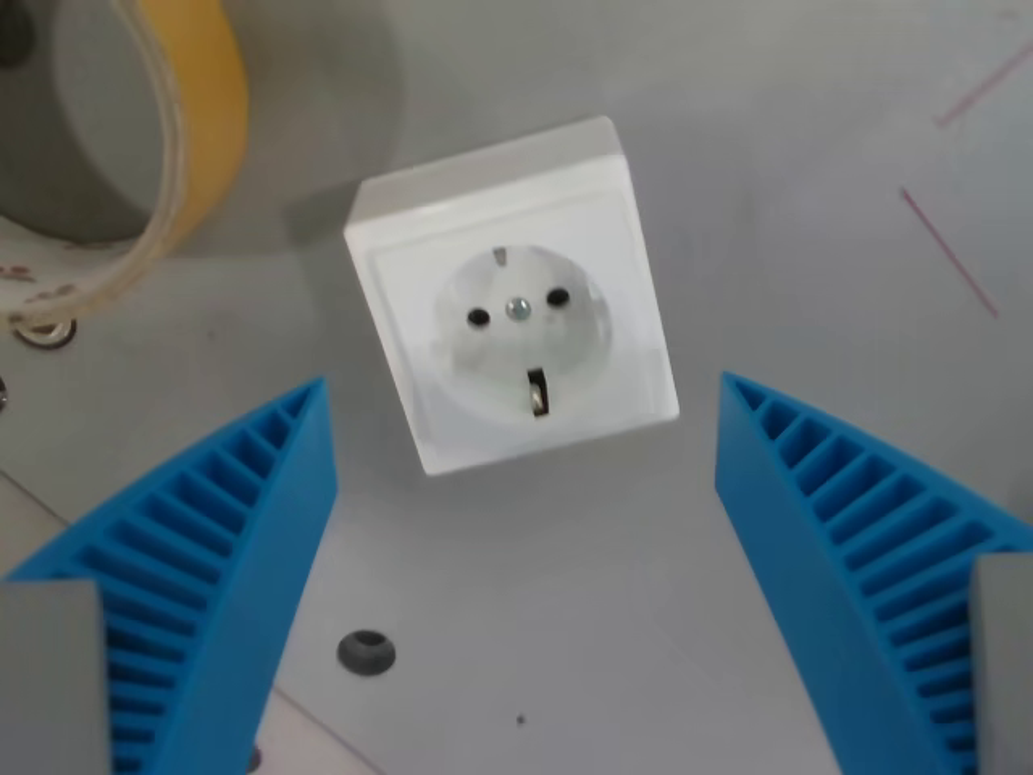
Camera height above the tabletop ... 24 cm.
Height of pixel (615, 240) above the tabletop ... 5 cm.
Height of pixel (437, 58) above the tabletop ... 0 cm.
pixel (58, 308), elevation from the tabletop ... 5 cm.
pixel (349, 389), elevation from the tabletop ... 0 cm.
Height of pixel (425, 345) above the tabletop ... 5 cm.
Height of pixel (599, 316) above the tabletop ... 4 cm.
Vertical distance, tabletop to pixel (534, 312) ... 3 cm.
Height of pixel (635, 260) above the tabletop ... 5 cm.
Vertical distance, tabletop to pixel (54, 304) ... 5 cm.
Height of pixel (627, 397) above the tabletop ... 5 cm.
